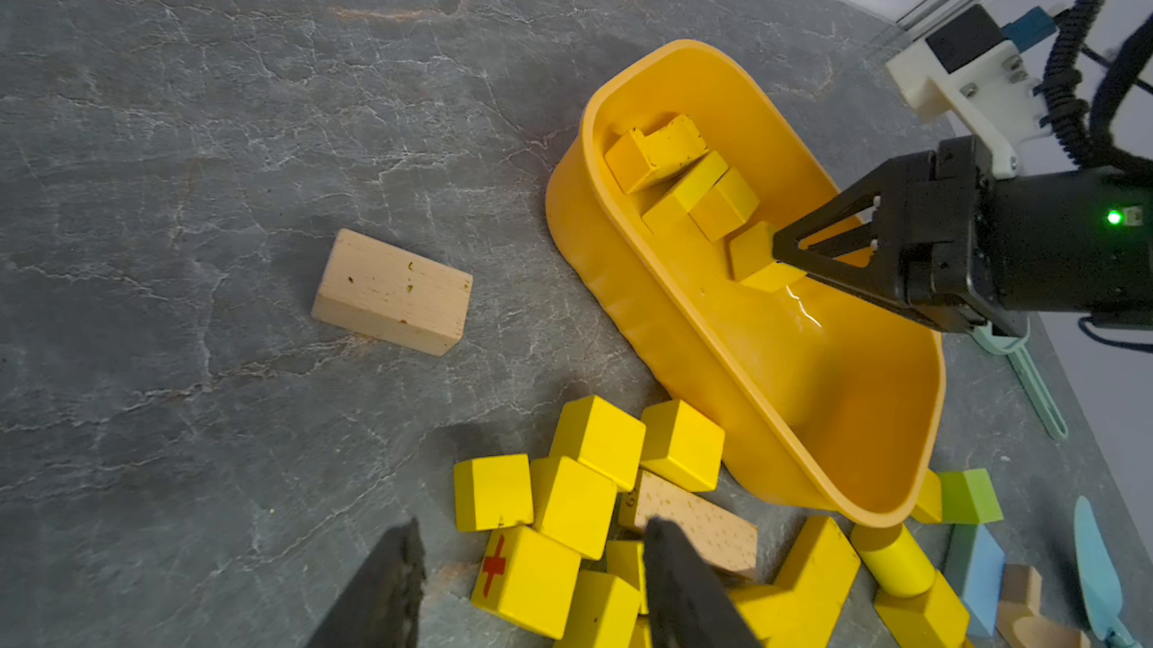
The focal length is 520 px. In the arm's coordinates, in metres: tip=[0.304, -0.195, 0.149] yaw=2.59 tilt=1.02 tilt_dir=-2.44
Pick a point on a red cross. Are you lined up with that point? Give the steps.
Red cross: pixel (494, 565)
Going straight down, the gripper lands at: (365, 548)
Error right in the image ~ 0.047 m
Error up in the image ~ -0.006 m
Image right, in the arm's axes = (cos(yaw), sin(yaw)) = (cos(2.59), sin(2.59)) = (-0.852, 0.524)
Image up, in the arm's axes = (-sin(yaw), cos(yaw)) = (-0.524, -0.852)
Move = error right * image right + error up * image up = 0.047 * (-0.852, 0.524) + (-0.006) * (-0.524, -0.852) = (-0.037, 0.030) m
Goal = tip + move = (0.304, -0.195) + (-0.037, 0.030) = (0.267, -0.165) m
Distance to move = sqrt((-0.037)**2 + 0.030**2) = 0.048 m
Lined up (within 0.02 m)? 0.048 >= 0.02, so no
